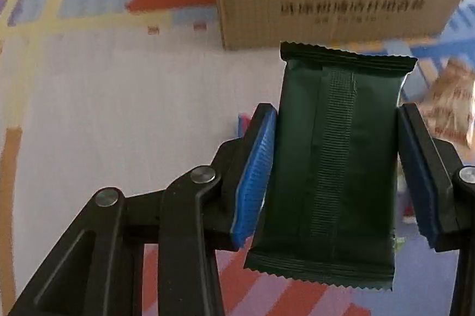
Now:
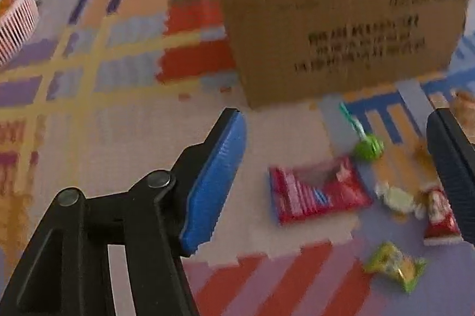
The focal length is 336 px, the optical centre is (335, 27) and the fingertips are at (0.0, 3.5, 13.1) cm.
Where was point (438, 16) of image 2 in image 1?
out of view
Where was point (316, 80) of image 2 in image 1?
[302, 26]
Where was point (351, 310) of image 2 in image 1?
[320, 288]
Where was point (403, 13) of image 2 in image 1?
out of view
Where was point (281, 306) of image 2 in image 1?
[241, 277]
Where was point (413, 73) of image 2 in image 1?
[404, 34]
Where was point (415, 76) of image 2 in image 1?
[405, 38]
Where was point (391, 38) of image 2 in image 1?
out of view
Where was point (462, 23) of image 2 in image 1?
out of view
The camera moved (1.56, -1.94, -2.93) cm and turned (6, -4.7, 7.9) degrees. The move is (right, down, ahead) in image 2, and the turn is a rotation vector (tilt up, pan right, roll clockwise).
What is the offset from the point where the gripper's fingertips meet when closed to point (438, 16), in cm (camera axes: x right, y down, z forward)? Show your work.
Match in image 1: out of view, so can't triangulate
Depth by eye ≈ 30.8 cm
Right of the camera ≈ 9.7 cm
Down from the camera ≈ -1.1 cm
Offset = (right, down, depth) − fingertips = (9.7, -1.1, 30.8) − (0.0, 3.5, 13.1) = (9.7, -4.6, 17.7) cm
Is that point where the fingertips would close? no
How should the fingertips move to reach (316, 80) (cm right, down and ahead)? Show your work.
Match in image 1: (302, 26)
Lens distortion: small
Without the rotation = (302, 26) rotated by (-6, 4.7, -7.9) degrees = (332, 64)
Shift in x = 332 − 316 = 16 px
Pixels from centre = 332 − 335 = -3 px
Depth = (focal length × move right − pixels from centre × move ahead) / shift = (336 × 1.56 − (-3) × (-2.93)) / 16 = (524.16 − 8.79) / 16 = 515.37 / 16 = 32.2 cm
Right of the camera = (x − centre x) × depth / focal length = (316 − 335) × 32.2 / 336 = -1.8 cm
Down from the camera = (y − centre y) × depth / focal length = (80 − 27) × 32.2 / 336 = 5.1 cm
Offset = (right, down, depth) − fingertips = (-1.8, 5.1, 32.2) − (0.0, 3.5, 13.1) = (-1.8, 1.6, 19.1) cm
Is that point where the fingertips would close? no
